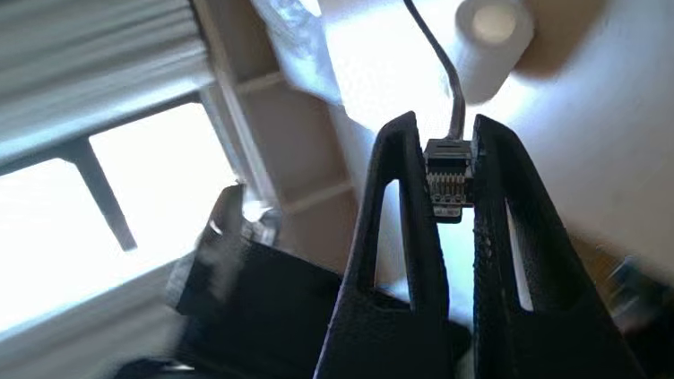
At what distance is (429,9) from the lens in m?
0.707

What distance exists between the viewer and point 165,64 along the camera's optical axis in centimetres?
272.9

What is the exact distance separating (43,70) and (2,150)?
1.311 feet

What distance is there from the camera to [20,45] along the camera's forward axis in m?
2.549

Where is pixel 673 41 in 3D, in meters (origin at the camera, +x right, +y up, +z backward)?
(0.232, 0.101, -0.370)

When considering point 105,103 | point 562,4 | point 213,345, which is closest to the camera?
point 213,345

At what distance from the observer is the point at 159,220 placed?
310.8 centimetres

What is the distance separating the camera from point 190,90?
282.7 cm

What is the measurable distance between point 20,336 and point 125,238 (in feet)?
2.041

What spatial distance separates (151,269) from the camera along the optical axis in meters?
3.049

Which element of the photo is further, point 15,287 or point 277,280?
point 15,287

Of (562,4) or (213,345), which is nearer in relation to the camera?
(213,345)

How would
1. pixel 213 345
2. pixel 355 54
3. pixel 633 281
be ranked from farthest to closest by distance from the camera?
1. pixel 355 54
2. pixel 633 281
3. pixel 213 345

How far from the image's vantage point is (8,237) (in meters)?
2.920

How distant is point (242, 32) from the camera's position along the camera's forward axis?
8.842ft

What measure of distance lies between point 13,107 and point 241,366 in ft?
9.046

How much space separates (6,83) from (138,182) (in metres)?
0.732

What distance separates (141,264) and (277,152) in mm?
905

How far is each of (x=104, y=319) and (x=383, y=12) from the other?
2619 mm

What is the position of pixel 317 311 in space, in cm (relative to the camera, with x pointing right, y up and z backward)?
(-0.7, -4.9, -23.9)

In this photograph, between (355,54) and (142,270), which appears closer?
(355,54)

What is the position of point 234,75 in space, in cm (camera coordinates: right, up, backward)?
(-47.3, 53.7, -275.8)

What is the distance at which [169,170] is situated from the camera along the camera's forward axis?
3052 mm
